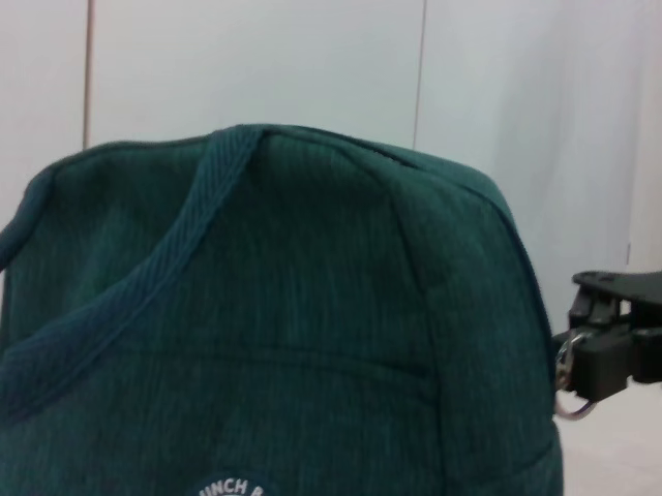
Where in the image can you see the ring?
[571,380]

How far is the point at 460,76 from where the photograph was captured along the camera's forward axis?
745 millimetres

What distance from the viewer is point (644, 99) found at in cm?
120.1

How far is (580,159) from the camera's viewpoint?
3.335 ft

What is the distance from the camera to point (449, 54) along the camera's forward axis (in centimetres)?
72.2

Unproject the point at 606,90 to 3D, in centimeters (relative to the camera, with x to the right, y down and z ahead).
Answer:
(47.0, -26.9, 105.8)

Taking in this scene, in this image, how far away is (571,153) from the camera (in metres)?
0.988

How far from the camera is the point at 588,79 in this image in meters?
1.001

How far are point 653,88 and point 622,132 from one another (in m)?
0.177

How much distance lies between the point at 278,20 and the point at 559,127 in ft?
1.855

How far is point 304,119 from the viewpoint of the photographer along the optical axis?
0.570 m

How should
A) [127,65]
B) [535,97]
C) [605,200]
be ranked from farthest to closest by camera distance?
[605,200] > [535,97] > [127,65]

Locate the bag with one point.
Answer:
(291, 311)

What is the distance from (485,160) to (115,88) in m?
0.510

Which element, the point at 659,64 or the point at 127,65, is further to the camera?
the point at 659,64

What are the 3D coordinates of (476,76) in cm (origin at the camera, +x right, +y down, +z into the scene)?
(18.4, -21.2, 76.8)

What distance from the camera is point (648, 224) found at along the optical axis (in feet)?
4.237

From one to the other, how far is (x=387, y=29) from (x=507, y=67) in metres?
0.249

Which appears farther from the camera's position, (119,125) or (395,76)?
(395,76)
